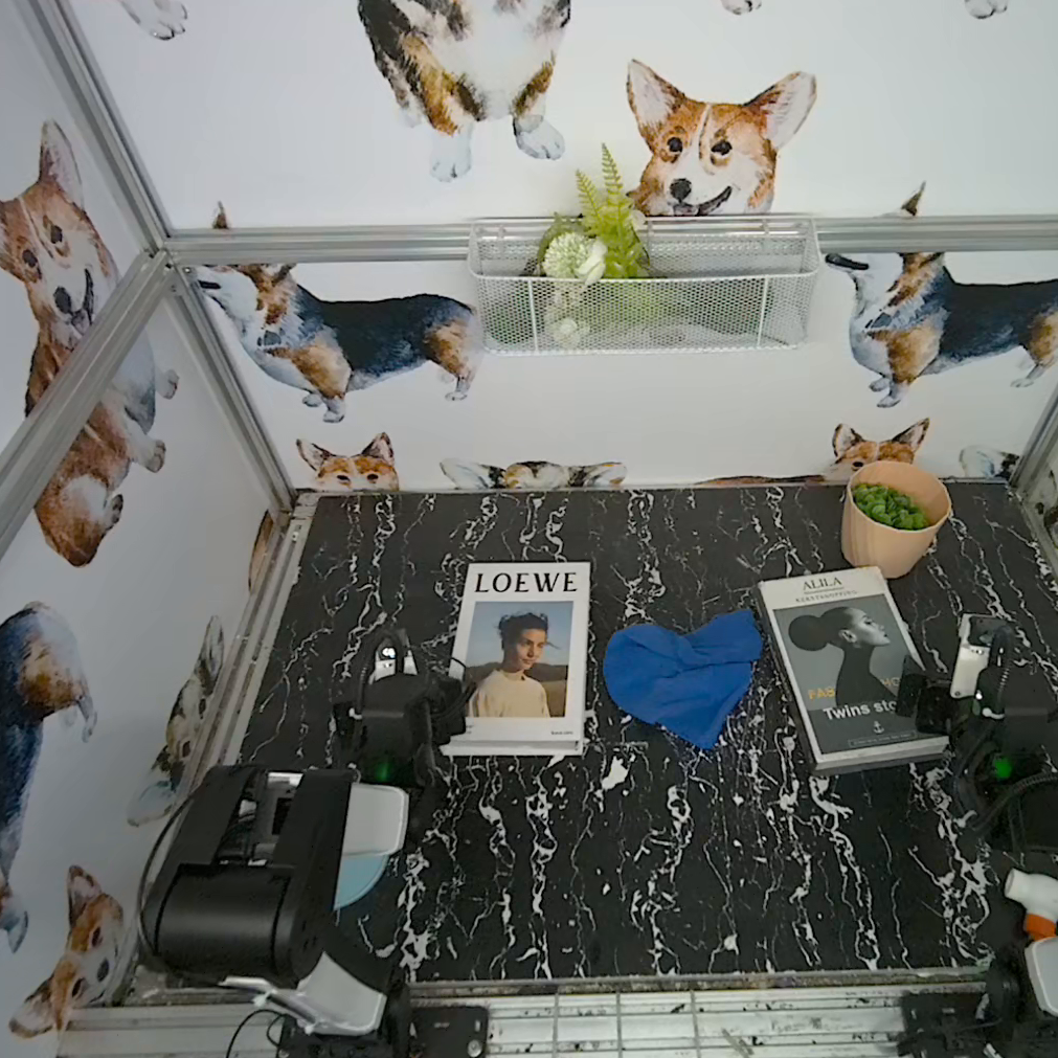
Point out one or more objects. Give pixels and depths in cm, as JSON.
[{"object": "white wire basket", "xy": [753, 280], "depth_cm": 85.6}, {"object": "peach plant pot", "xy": [894, 513], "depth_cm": 105.7}, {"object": "green succulent plant", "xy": [890, 505], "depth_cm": 106.2}, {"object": "green fern with white flowers", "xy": [604, 242], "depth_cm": 83.1}]
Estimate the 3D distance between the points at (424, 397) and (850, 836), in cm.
81.7
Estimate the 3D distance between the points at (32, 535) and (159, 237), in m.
0.394
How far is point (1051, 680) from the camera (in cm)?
102.2
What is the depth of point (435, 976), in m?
0.798
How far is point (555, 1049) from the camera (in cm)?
76.4
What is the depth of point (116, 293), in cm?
86.3
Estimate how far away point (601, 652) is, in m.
1.035
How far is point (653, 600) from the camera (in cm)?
111.0
